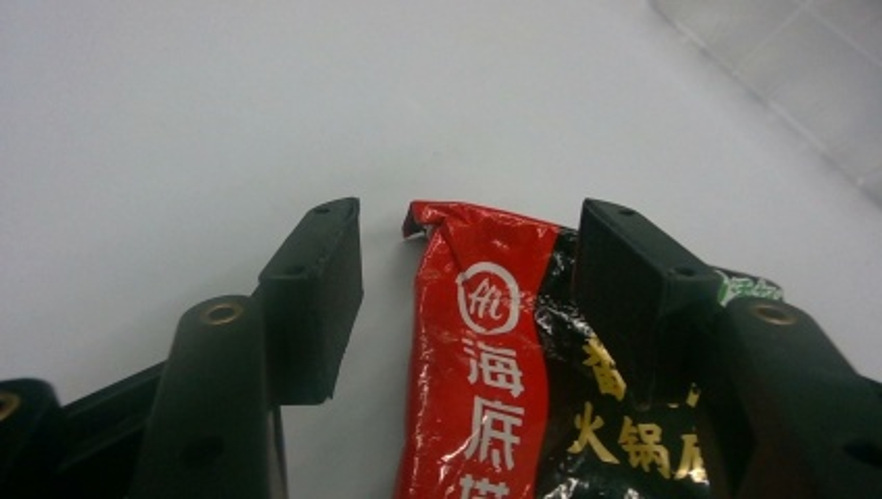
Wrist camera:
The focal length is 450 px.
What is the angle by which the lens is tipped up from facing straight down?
32 degrees
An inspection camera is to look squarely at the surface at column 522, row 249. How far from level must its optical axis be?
61 degrees
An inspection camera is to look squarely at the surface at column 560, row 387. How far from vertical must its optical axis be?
11 degrees
